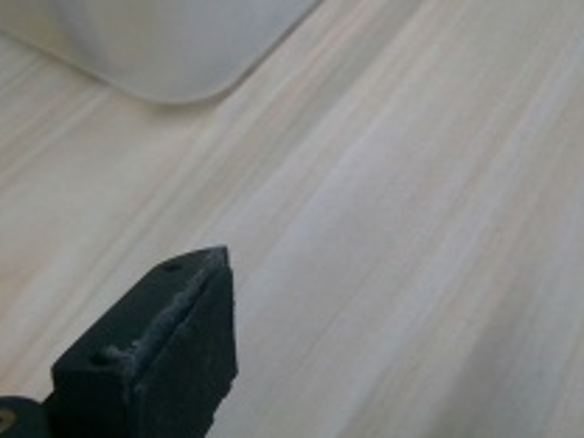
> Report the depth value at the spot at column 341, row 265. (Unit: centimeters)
16.4
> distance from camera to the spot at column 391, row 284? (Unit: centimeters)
15.9
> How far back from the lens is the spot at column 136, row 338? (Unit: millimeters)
71
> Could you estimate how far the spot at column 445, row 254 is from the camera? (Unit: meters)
0.163
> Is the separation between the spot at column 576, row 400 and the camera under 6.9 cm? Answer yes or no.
no
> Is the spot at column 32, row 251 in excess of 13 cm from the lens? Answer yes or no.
yes
